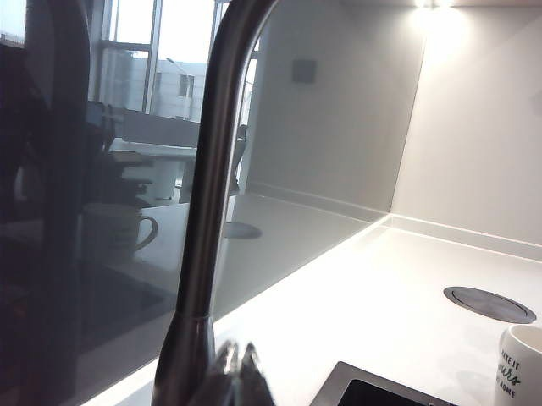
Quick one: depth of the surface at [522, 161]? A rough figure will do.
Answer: 1107 mm
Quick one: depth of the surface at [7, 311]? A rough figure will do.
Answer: 229 mm
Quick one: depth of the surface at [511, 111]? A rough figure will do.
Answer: 1103 mm
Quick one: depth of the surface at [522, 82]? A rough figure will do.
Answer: 1085 mm
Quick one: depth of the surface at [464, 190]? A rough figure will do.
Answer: 1184 mm
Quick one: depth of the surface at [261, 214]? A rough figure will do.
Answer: 517 mm
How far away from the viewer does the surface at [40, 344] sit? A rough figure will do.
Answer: 253 mm
